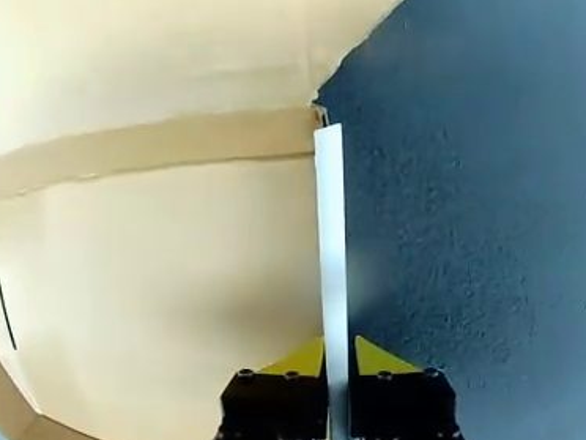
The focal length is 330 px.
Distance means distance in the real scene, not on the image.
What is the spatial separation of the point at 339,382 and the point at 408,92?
0.294ft

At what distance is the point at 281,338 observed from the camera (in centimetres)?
10.9

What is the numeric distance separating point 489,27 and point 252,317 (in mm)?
135

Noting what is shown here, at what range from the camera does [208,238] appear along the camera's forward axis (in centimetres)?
10.9

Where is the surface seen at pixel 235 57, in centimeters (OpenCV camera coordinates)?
(-2.0, -5.1, 9.5)

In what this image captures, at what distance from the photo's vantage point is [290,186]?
103 mm

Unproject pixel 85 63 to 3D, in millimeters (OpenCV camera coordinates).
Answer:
(-84, -60, 102)

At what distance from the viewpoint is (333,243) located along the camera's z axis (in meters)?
0.07

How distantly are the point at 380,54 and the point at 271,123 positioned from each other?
4.3 cm

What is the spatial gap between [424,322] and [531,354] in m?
0.05

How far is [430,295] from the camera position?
0.10 metres

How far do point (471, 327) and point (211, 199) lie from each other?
10.1 centimetres

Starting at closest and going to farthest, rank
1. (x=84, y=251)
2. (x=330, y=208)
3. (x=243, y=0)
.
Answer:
(x=330, y=208) < (x=243, y=0) < (x=84, y=251)

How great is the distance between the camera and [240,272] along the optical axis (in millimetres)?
109

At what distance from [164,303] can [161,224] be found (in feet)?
0.10

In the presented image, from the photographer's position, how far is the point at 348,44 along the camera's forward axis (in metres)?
0.10

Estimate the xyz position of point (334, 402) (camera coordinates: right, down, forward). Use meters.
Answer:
(0.010, 0.048, 0.077)

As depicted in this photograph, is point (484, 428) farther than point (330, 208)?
Yes

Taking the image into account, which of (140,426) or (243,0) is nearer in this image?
(243,0)

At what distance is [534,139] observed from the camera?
9.2cm

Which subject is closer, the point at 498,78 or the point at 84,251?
the point at 498,78

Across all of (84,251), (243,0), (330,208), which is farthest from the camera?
(84,251)

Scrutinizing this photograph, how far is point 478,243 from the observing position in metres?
0.10
